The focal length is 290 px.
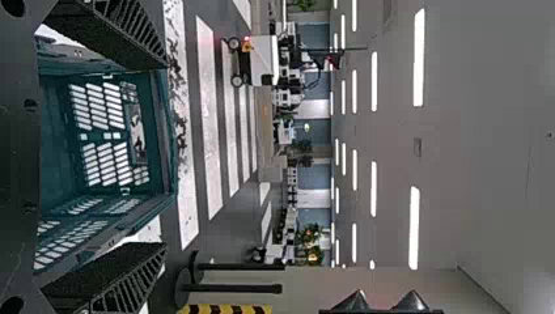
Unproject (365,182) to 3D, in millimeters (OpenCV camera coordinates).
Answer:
(2271, 694, 7310)

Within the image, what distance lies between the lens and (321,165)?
46.382 feet

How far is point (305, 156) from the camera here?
14.06 m

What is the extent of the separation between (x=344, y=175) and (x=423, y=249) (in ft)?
22.34

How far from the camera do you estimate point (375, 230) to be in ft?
21.15

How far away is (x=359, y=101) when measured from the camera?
8018 mm

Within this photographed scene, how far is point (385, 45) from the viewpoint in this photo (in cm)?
543.4

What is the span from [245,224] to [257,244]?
146.3 centimetres

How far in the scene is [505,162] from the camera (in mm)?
2240

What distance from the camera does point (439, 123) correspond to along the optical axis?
335.1 cm

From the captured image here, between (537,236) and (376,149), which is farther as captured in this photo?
(376,149)

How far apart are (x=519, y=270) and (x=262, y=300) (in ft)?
6.74

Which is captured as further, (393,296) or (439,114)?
(439,114)

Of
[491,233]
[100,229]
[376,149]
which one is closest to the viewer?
[100,229]

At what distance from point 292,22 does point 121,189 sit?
9212 mm

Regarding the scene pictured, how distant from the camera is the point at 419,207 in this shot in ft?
13.00

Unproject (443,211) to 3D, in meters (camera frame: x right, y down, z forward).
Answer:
(1.914, 0.646, 3.264)

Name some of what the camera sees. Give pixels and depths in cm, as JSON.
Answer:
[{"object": "basket", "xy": [166, 131], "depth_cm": 43.6}]
